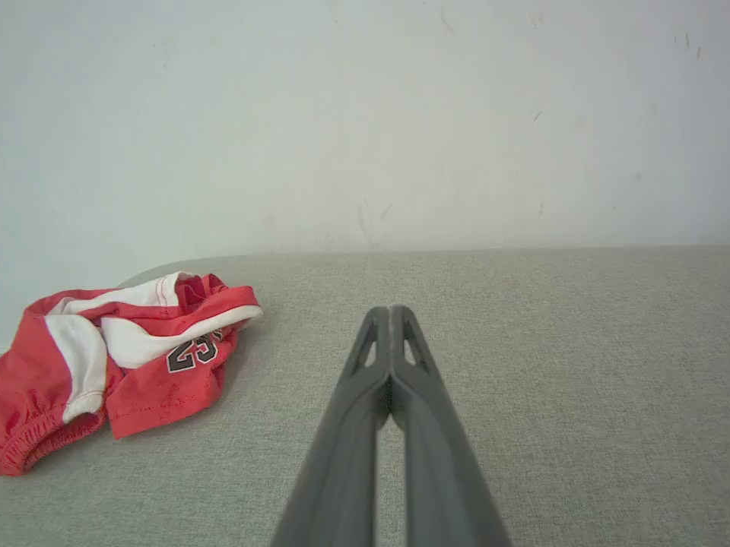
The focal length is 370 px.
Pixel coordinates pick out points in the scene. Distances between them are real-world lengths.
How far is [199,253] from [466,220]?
438 mm

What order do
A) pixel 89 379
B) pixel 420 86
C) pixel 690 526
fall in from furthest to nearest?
pixel 420 86 > pixel 89 379 > pixel 690 526

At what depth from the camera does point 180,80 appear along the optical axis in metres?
0.496

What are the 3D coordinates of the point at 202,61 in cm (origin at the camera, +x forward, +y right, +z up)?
(47.9, -19.8, 26.0)

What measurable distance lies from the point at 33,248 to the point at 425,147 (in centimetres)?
68.7

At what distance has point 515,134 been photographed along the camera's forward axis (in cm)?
47.5

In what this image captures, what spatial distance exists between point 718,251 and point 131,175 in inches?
30.58

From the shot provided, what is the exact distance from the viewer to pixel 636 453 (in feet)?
0.643

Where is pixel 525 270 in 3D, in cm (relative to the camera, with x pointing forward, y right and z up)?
(37.9, 16.9, 0.4)

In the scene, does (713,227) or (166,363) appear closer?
(166,363)

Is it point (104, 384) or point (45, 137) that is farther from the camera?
point (45, 137)

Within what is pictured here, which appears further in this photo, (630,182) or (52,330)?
(630,182)

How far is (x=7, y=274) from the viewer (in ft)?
2.367

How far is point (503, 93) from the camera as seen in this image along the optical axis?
0.451 metres

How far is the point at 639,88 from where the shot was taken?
0.423 metres

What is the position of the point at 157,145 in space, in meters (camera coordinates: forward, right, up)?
(0.548, -0.287, 0.178)

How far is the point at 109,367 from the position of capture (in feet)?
0.932

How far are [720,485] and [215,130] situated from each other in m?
0.614

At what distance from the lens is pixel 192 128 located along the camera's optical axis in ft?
1.736

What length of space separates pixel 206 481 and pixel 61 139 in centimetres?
56.5

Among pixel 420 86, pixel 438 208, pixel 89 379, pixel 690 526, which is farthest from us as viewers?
pixel 438 208

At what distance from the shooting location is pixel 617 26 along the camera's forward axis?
394 millimetres
